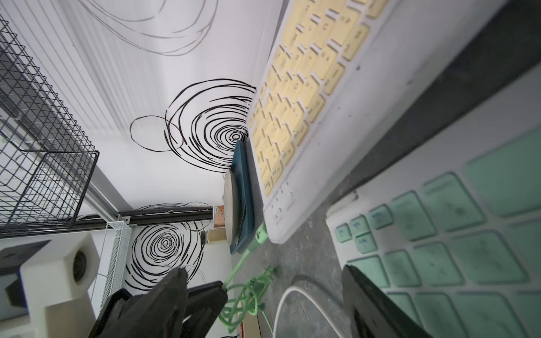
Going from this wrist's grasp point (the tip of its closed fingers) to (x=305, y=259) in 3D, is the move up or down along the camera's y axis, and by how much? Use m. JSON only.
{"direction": "down", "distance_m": 0.034}

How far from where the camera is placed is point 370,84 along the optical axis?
0.079 m

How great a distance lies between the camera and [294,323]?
0.213 m

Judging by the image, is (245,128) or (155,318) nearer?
(155,318)

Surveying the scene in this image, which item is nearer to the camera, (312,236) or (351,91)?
(351,91)

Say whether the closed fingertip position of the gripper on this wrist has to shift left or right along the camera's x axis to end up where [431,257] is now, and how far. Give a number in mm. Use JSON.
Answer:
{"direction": "right", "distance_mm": 69}

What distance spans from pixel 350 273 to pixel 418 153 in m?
0.060

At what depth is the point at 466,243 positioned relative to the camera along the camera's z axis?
0.224 feet

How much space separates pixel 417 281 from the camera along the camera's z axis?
0.085 metres

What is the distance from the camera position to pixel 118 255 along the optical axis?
0.635 meters

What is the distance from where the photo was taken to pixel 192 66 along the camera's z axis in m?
0.336

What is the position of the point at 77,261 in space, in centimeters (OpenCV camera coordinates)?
(-12.1, 5.6, 12.2)

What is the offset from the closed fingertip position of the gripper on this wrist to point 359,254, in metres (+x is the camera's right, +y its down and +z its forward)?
(0.058, -0.001, 0.022)

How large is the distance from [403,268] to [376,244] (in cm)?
1.6

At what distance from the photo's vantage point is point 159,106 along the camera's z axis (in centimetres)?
39.2

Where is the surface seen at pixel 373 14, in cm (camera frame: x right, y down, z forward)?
(4.7, -6.3, 8.2)

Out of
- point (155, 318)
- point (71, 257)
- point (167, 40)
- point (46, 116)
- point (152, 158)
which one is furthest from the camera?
point (152, 158)

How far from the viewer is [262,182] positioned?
161mm

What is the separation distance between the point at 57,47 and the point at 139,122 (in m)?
0.157

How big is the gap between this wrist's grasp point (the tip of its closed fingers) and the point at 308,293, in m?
0.097

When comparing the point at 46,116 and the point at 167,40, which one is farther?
the point at 46,116

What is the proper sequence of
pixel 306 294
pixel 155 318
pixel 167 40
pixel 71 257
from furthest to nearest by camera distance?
pixel 167 40 > pixel 306 294 > pixel 71 257 > pixel 155 318

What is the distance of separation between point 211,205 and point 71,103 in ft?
1.802

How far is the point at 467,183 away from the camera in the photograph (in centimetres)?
6.8

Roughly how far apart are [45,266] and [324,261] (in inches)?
7.12

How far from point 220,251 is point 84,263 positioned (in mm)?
683

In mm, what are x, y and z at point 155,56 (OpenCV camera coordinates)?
(-182, -175, 314)
